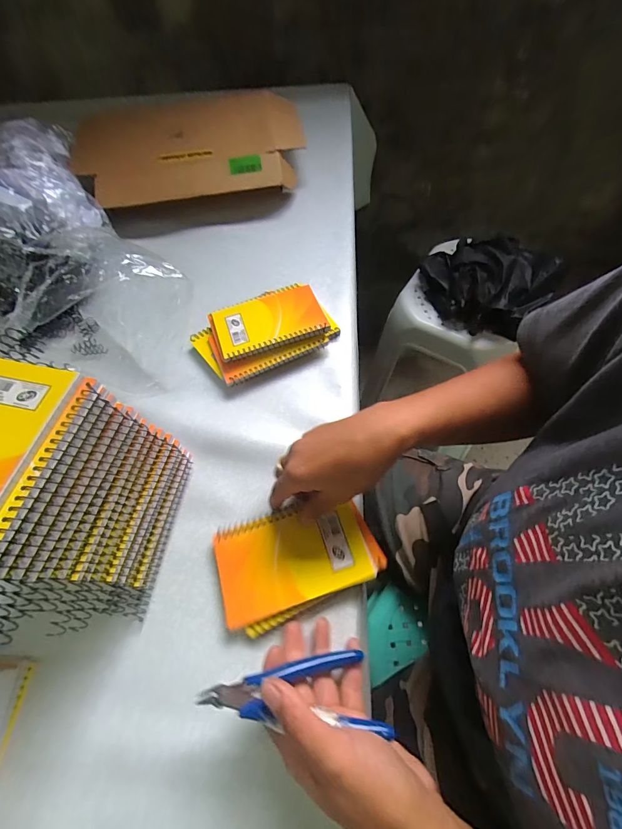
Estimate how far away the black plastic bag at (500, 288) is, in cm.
72.6
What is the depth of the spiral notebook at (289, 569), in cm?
32.5
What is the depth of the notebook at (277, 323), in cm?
44.4
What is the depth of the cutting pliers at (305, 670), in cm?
24.6
